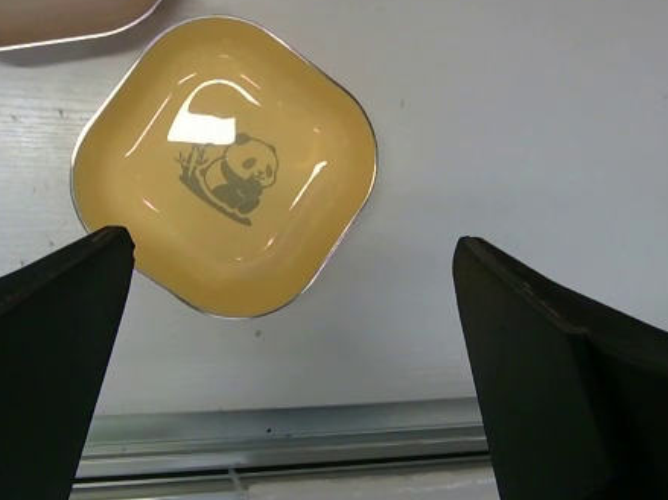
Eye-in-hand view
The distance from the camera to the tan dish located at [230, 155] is 0.348 m.
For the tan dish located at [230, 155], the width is 0.144 m.
